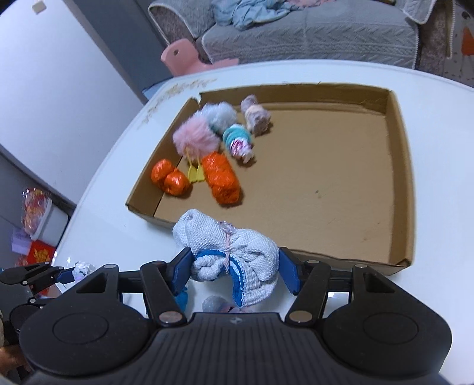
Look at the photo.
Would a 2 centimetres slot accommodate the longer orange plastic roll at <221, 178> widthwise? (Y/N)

N

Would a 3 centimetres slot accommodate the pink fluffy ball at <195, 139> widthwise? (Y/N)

N

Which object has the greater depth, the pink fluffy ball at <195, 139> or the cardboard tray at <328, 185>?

pink fluffy ball

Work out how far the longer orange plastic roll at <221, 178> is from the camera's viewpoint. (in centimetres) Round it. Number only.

25

